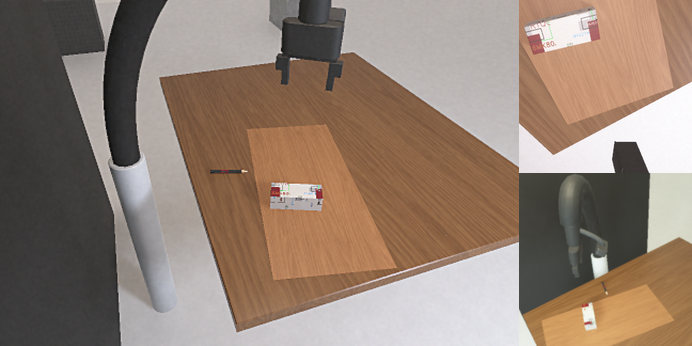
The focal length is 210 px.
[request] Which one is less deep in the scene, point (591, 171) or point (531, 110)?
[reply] point (531, 110)
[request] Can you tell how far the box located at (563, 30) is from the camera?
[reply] roughly 325 millimetres
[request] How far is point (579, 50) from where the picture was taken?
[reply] roughly 385 millimetres
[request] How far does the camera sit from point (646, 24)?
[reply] roughly 383 millimetres
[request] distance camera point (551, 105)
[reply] roughly 432 millimetres
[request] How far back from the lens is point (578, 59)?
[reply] roughly 393 millimetres
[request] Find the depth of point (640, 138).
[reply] roughly 1366 millimetres
